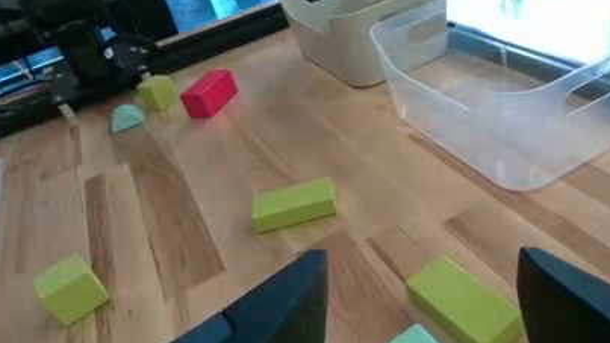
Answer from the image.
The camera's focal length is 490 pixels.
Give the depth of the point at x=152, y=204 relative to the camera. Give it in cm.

44.8 cm.

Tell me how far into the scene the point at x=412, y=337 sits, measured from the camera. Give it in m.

0.240 m.

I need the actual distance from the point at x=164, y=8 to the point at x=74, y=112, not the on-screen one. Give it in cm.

48.7 cm.

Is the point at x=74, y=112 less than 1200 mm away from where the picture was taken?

Yes.

